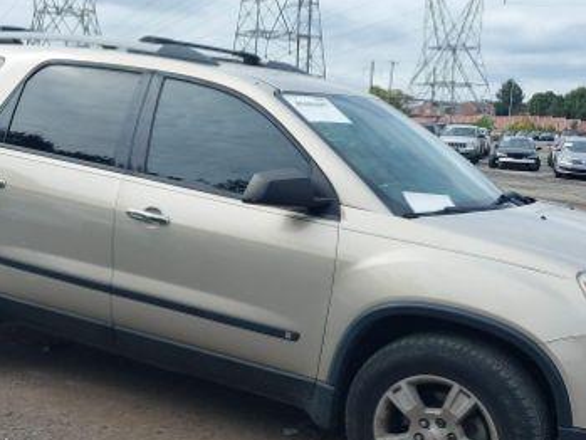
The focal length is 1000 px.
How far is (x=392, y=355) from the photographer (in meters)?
3.97

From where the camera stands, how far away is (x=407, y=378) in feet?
12.9

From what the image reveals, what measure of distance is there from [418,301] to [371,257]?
0.29 metres

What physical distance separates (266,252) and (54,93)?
1670 mm

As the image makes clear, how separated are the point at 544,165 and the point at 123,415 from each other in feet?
146

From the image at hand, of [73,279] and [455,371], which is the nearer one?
[455,371]

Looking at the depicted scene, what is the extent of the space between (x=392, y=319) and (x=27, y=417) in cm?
197

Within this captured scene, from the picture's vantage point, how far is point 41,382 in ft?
17.8

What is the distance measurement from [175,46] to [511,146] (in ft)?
104

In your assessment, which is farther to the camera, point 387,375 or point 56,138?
point 56,138

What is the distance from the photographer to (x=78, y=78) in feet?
16.9

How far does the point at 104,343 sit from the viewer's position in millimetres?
4876

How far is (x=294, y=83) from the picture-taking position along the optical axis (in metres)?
4.99

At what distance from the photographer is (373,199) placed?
4218 mm

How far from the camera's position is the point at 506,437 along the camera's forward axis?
3718mm

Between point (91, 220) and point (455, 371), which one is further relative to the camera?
point (91, 220)

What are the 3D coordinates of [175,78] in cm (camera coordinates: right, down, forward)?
(-57, -68, 487)

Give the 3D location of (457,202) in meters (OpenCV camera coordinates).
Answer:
(0.76, -0.08, 4.66)

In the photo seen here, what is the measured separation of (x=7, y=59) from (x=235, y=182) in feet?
5.84

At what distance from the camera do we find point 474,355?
379 centimetres

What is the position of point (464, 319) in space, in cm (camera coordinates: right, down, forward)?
(66, 38, 382)
